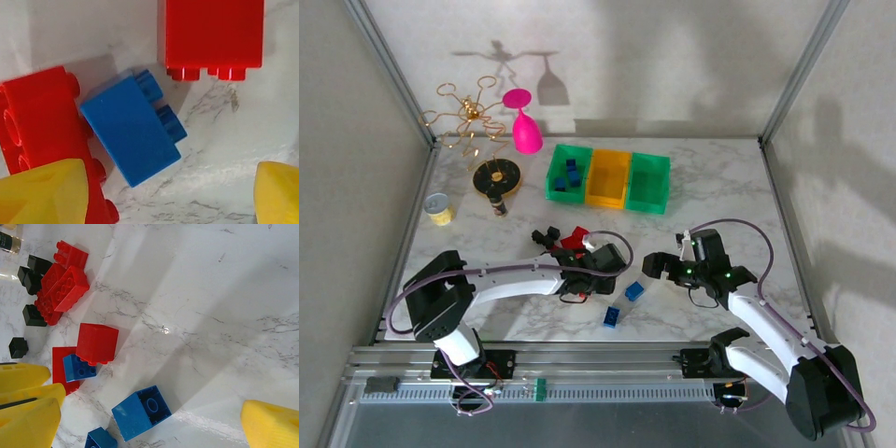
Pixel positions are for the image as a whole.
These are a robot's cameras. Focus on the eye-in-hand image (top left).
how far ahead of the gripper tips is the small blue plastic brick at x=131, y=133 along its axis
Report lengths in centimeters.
1.5 centimeters forward.
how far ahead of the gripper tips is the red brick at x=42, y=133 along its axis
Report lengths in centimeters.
1.1 centimeters forward.
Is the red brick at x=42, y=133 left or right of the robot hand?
I'm going with left.
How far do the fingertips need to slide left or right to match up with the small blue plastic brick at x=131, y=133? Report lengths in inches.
0.5 inches to the left, roughly.
